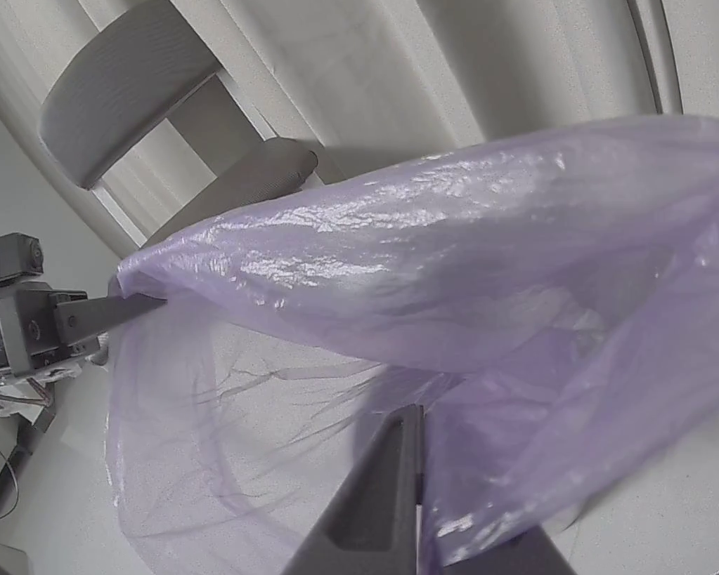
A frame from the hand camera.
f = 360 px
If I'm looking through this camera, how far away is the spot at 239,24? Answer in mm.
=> 361 millimetres
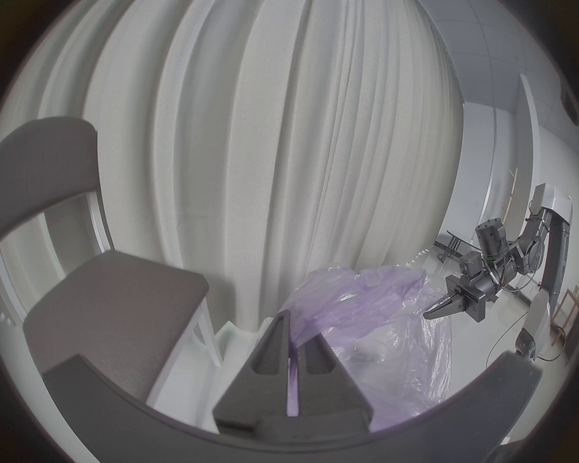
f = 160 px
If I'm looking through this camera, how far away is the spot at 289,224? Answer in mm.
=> 500 millimetres
